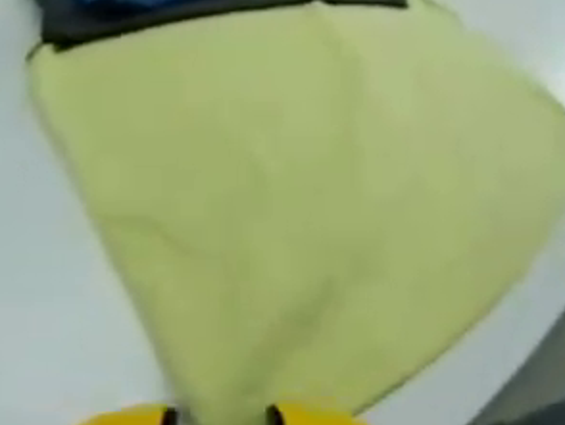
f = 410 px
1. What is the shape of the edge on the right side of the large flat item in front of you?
It is curved, bulging outward.
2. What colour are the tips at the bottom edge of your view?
They are bright yellow-orange with black parts.
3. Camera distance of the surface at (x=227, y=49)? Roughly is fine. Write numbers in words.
Two hundred thirty-two millimetres.
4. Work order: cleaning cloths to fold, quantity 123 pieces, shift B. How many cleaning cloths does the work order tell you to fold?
The work order lists 123 pieces.
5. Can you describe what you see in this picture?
I see a pale yellow-green piece of what looks like cloth lying on a white surface, with something dark and blue at the top and yellow-and-black gripper tips at the bottom.
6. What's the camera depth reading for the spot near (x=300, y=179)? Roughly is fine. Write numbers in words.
One hundred eighty-five millimetres.
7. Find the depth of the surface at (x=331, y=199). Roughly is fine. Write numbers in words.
One hundred eighty-two millimetres.
